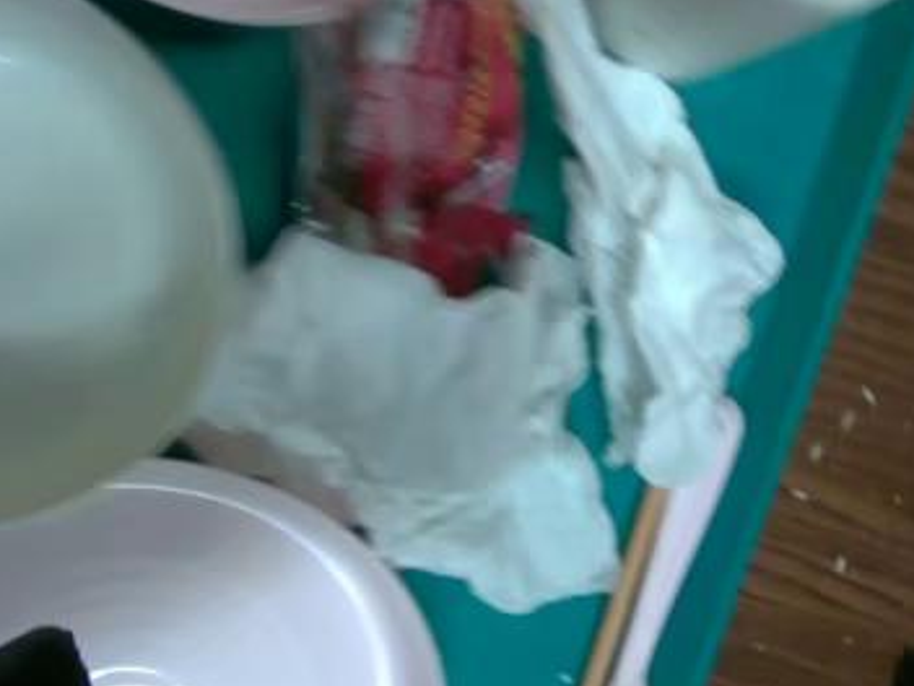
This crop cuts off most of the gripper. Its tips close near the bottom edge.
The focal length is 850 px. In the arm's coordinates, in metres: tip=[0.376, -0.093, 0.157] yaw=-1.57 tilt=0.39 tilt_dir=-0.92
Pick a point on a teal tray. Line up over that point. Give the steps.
Teal tray: at (795, 118)
Where the gripper would land: (322, 392)
Offset right in the image ≈ 0.153 m
Offset up in the image ≈ 0.077 m
Image right, in the arm's axes = (cos(yaw), sin(yaw)) = (cos(-1.57), sin(-1.57)) = (0.001, -1.000)
Image up, in the arm's axes = (-sin(yaw), cos(yaw)) = (1.000, 0.001)
Move = offset right × image right + offset up × image up = 0.153 × (0.001, -1.000) + 0.077 × (1.000, 0.001) = (0.077, -0.153) m
New position = tip + move = (0.376, -0.093) + (0.077, -0.153) = (0.453, -0.246) m
Distance to move = √(0.077² + (-0.153)²) = 0.171 m
Lined up already (within 0.02 m)? 0.171 ≥ 0.02, so no
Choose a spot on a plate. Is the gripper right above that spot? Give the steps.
Plate: at (242, 622)
Where the gripper would land: (322, 392)
Offset right in the image ≈ -0.024 m
Offset up in the image ≈ -0.072 m
Image right, in the arm's axes = (cos(yaw), sin(yaw)) = (cos(-1.57), sin(-1.57)) = (0.001, -1.000)
Image up, in the arm's axes = (-sin(yaw), cos(yaw)) = (1.000, 0.001)
Move = offset right × image right + offset up × image up = -0.024 × (0.001, -1.000) + (-0.072) × (1.000, 0.001) = (-0.072, 0.024) m
New position = tip + move = (0.376, -0.093) + (-0.072, 0.024) = (0.304, -0.069) m
Distance to move = √((-0.072)² + 0.024²) = 0.076 m
Lined up (within 0.02 m)? 0.076 ≥ 0.02, so no
